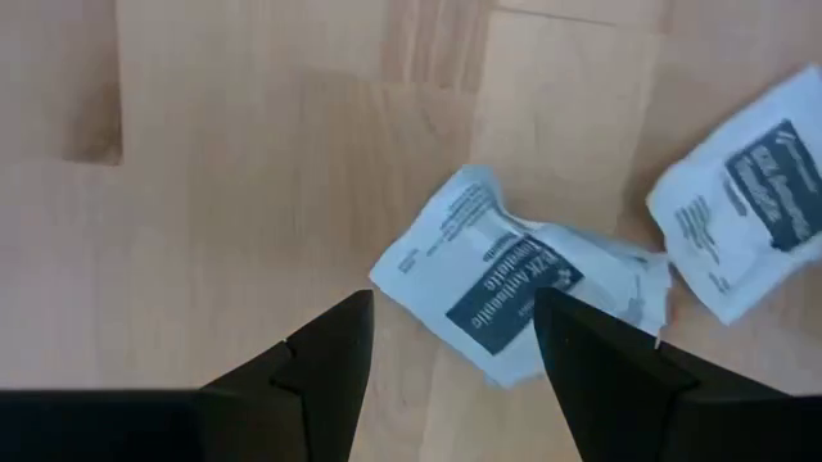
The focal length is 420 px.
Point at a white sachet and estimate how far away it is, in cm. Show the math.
Pixel: (464, 270)
Opposite edges: (468, 357), (572, 230)
Apparent size = √((572 - 468)² + (357 - 230)²) = 164 px
Physical size ≈ 4.6 cm
Depth = focal length × physical size / apparent size = 420 × 4.6 / 164 = 11.8 cm
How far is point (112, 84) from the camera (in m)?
0.103
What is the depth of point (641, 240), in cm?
11.8
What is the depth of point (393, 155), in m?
0.110
